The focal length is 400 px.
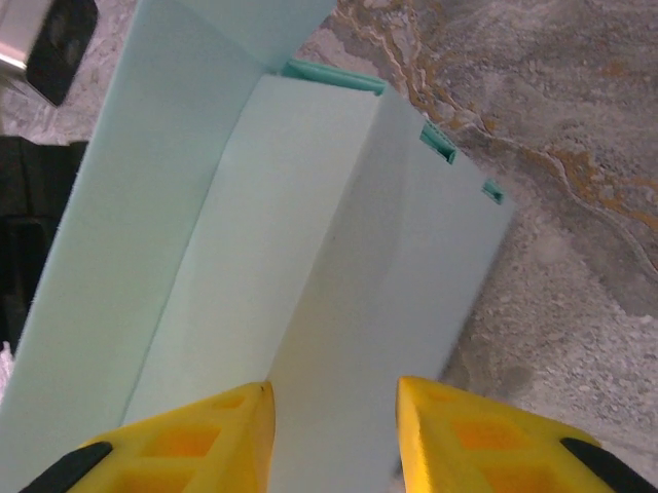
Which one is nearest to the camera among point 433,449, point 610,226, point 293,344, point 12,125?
point 433,449

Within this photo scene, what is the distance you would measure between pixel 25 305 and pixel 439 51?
0.197m

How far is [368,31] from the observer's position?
21.8cm

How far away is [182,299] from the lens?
0.380ft

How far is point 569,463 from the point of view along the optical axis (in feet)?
0.186

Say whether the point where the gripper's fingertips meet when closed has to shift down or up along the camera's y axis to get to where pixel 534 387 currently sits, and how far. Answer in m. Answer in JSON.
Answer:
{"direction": "down", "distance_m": 0.020}

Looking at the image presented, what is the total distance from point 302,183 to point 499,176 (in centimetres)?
11.1

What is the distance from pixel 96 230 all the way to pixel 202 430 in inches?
2.23

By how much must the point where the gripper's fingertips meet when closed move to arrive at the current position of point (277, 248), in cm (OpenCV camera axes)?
(-1.4, -3.5, 0.7)

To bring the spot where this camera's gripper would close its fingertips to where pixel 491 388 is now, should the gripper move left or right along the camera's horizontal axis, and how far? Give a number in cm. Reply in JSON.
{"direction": "right", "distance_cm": 6.6}

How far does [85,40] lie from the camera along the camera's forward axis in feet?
0.510

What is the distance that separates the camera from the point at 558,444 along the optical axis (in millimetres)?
62

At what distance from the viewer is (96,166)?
9.2 cm

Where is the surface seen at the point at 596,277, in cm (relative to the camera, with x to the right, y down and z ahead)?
(10.1, 1.2, 15.1)

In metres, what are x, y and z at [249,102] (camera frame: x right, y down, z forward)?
(-0.023, -0.041, 0.114)

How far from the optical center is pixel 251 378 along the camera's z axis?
9.7 centimetres

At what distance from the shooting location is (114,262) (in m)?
0.103

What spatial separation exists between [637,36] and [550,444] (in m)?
0.168

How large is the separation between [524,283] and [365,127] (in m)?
0.109

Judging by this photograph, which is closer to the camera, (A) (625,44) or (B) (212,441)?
(B) (212,441)

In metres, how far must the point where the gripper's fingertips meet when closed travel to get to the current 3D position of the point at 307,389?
0.016

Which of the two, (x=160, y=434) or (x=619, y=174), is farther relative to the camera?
(x=619, y=174)

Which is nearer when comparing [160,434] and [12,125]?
[160,434]

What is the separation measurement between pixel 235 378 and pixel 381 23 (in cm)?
19.8

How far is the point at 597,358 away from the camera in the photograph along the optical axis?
14.8cm

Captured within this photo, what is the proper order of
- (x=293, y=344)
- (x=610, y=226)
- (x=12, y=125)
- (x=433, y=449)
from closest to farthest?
(x=433, y=449) → (x=293, y=344) → (x=610, y=226) → (x=12, y=125)

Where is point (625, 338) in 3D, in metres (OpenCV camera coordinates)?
(0.107, 0.033, 0.145)
